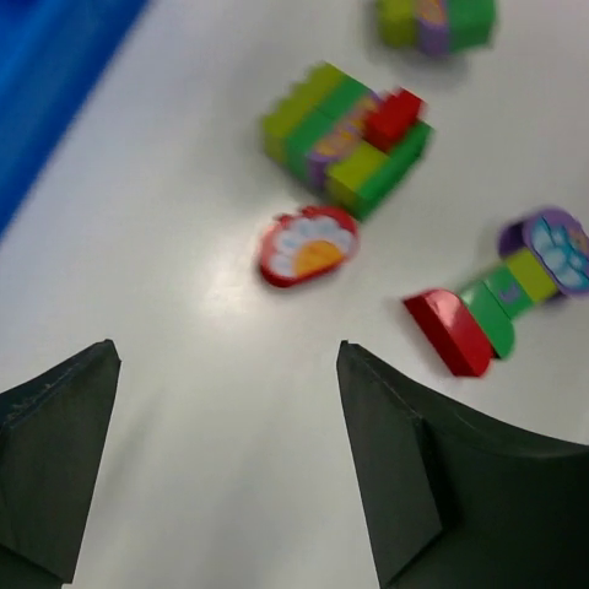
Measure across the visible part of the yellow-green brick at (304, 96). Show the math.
Real span ≈ 6.8 cm
Edge pixels: (266, 150), (328, 63)
Span in pixels = √((328 - 266)² + (150 - 63)²) = 107 px
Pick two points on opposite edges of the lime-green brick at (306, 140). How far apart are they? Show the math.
Real span ≈ 4.1 cm
Edge pixels: (292, 173), (318, 112)
Span in pixels = √((318 - 292)² + (173 - 112)²) = 66 px
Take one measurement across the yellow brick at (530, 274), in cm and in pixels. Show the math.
Real span ≈ 3.3 cm
Edge pixels: (516, 254), (548, 298)
Span in pixels = √((548 - 516)² + (298 - 254)²) = 54 px
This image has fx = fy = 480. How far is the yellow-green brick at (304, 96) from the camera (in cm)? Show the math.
Depth = focal length · real span / span in pixels = 480 · 6.8 / 107 = 30.5 cm
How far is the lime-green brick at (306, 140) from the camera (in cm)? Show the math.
Depth = focal length · real span / span in pixels = 480 · 4.1 / 66 = 29.8 cm
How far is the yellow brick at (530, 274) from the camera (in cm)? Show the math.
Depth = focal length · real span / span in pixels = 480 · 3.3 / 54 = 29.3 cm
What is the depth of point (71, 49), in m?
0.290
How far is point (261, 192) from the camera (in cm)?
32.8
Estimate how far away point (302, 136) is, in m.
0.296
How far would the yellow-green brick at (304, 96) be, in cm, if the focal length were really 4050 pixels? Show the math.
Depth = focal length · real span / span in pixels = 4050 · 6.8 / 107 = 257.4 cm
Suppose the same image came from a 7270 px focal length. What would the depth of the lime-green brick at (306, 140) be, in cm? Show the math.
Depth = focal length · real span / span in pixels = 7270 · 4.1 / 66 = 451.6 cm
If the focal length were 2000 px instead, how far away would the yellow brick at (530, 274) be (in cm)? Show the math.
Depth = focal length · real span / span in pixels = 2000 · 3.3 / 54 = 122.2 cm
